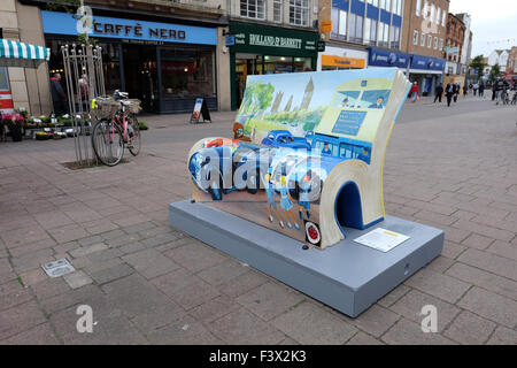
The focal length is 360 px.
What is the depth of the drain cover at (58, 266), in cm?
306.1
